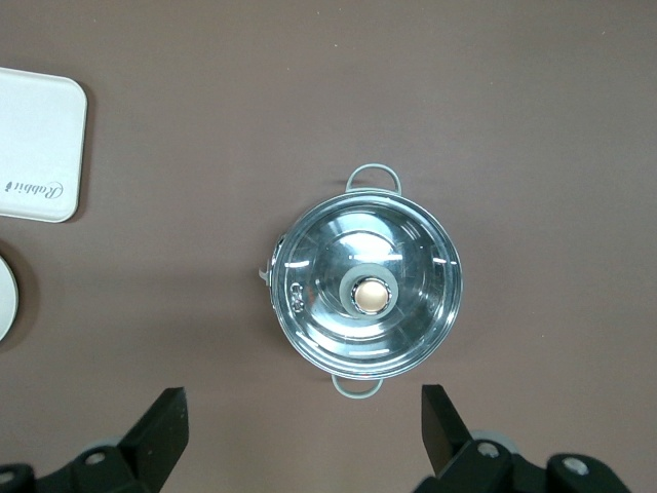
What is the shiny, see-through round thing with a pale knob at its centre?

It is a glass lid on a pot.

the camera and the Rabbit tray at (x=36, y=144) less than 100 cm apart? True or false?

true

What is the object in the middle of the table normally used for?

It is normally used for cooking food.

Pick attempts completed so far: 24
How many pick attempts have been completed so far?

24 pick attempts

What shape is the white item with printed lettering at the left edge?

Rectangular with rounded corners

